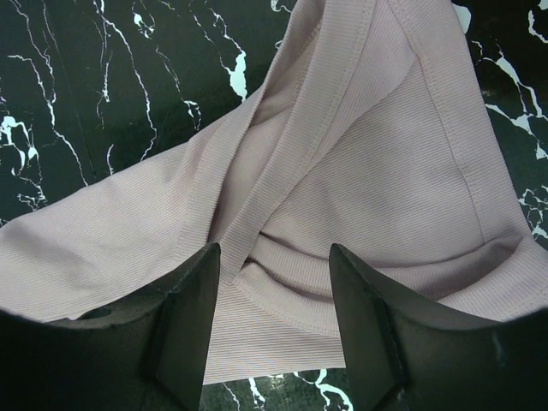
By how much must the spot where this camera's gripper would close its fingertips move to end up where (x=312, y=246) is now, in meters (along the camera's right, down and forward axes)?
(0.024, 0.005, 0.069)

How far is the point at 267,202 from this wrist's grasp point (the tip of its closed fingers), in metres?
0.063

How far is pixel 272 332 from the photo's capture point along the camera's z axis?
0.750 ft

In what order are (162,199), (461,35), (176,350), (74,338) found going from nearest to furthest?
1. (74,338)
2. (176,350)
3. (461,35)
4. (162,199)

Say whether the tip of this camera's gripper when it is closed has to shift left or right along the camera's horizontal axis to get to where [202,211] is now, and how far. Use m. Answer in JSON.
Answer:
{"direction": "left", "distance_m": 0.045}

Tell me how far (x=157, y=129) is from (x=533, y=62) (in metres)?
0.232

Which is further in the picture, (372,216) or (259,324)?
(259,324)

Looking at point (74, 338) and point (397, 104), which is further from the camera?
point (397, 104)

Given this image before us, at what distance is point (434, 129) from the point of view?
196 millimetres

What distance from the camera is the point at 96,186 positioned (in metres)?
0.238

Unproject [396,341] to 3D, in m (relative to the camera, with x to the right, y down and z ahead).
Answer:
(0.024, 0.027, 0.069)

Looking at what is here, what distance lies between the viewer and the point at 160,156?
0.226m

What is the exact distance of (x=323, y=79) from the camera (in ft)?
0.639

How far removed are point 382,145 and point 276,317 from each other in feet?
0.415

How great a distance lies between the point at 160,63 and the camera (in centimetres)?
22.8

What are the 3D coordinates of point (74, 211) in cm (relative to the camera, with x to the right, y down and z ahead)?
(-14.9, 0.2, 24.3)

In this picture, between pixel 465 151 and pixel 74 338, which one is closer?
pixel 74 338

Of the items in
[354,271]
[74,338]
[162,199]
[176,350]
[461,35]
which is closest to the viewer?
[74,338]

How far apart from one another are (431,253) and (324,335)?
0.277 ft

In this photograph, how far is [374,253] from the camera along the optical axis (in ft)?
0.692

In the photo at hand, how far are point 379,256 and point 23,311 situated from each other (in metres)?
0.265

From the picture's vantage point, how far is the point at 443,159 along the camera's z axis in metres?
0.197

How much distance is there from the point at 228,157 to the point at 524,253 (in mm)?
175

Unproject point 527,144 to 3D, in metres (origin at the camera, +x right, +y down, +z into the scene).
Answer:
(0.142, -0.037, 0.188)

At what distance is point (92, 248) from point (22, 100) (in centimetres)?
12.8

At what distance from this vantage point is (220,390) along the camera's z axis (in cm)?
24.2

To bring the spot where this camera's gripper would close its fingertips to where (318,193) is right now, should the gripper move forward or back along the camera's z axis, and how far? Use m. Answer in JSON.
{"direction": "forward", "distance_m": 0.065}
